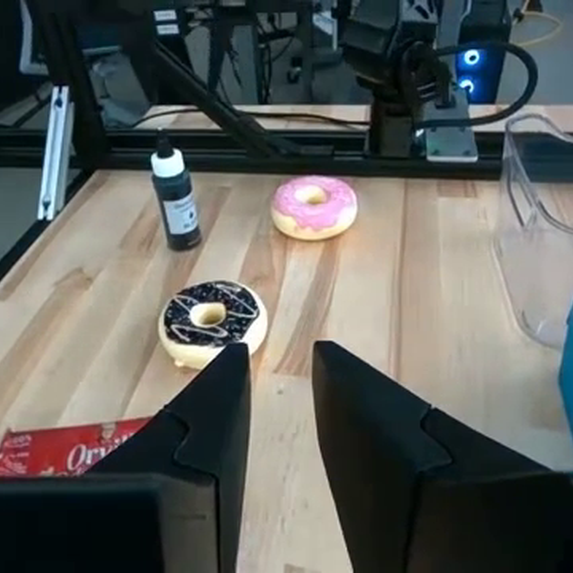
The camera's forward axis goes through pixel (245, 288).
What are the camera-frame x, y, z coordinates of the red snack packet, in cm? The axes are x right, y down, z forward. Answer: (-11.7, 10.9, 33.4)
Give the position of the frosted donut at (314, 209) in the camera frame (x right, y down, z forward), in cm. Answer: (6.7, -6.9, 48.8)
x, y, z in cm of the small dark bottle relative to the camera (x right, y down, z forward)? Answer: (-6.1, -9.0, 45.3)
